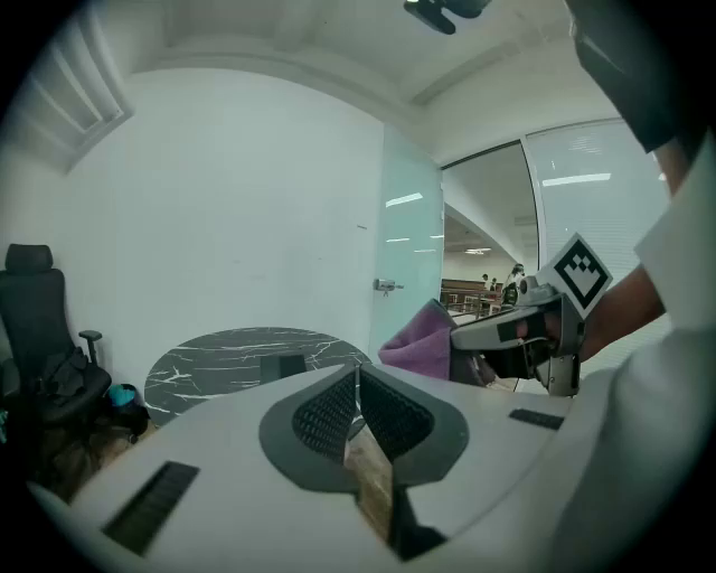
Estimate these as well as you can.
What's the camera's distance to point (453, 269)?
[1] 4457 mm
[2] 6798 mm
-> [1] 4457 mm
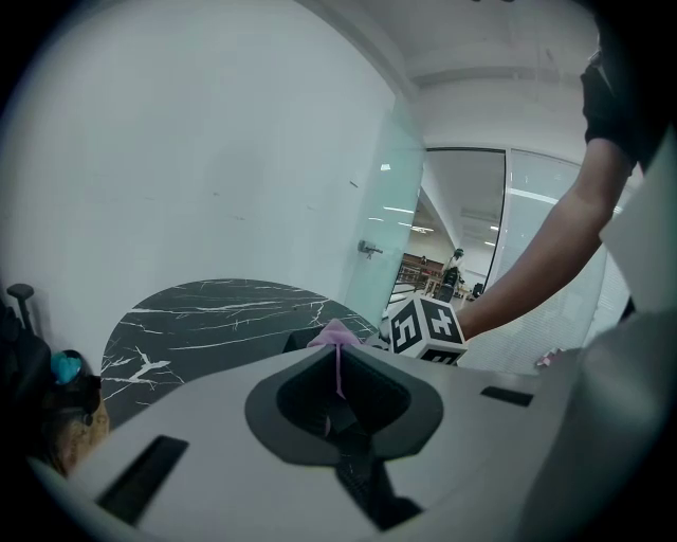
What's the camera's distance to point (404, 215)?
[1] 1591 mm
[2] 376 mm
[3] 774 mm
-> [1] 1591 mm
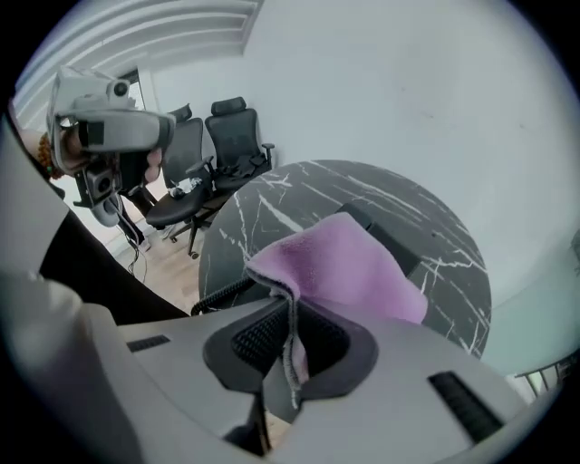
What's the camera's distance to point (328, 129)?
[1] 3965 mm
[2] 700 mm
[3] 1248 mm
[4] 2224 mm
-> [2] 700 mm
